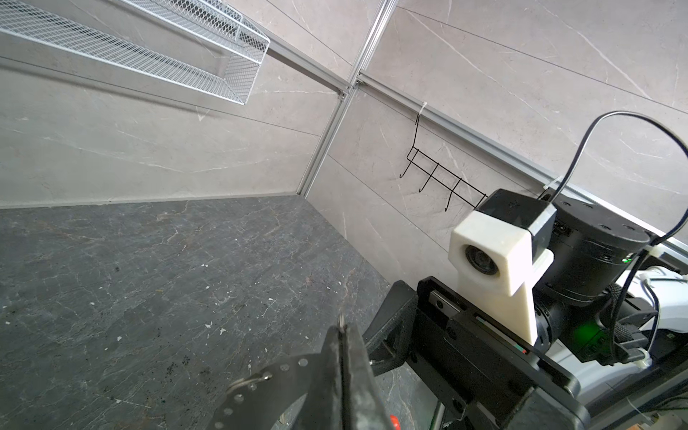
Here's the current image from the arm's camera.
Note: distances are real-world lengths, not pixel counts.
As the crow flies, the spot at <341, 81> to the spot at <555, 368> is 32.3 inches.
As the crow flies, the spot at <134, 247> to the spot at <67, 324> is 6.1 inches.
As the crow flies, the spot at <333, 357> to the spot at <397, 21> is 36.9 inches.
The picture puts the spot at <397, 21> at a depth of 30.6 inches.
